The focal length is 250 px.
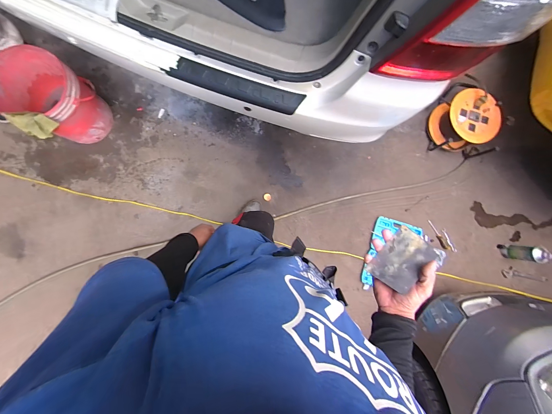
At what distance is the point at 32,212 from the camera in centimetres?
132.3

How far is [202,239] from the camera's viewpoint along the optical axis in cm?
59.0

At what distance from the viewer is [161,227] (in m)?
1.320

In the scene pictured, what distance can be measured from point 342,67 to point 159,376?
72.6 cm

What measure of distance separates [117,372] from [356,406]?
0.493 feet

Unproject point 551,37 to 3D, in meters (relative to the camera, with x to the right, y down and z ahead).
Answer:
(1.339, -0.824, 1.199)

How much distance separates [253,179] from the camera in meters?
1.407

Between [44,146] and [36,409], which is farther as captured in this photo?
[44,146]

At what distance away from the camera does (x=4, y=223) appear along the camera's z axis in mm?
1304

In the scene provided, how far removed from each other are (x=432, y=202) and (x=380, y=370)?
1.592 m

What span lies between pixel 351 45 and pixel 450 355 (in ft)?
4.056

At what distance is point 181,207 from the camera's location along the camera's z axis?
4.485 ft

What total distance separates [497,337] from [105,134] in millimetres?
2052

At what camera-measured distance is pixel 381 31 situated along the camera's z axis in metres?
0.530

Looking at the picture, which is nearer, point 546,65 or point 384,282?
point 384,282

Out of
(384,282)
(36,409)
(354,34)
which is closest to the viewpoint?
(36,409)

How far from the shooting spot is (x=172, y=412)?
0.125m

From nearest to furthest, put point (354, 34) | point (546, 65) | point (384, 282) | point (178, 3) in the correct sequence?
1. point (384, 282)
2. point (354, 34)
3. point (178, 3)
4. point (546, 65)

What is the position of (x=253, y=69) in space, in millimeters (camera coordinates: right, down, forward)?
(-67, -406, 722)

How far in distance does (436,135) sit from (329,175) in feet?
2.429

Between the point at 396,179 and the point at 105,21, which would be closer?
the point at 105,21

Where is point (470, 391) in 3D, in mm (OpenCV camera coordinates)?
(766, 726, 978)

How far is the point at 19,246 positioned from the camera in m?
1.321
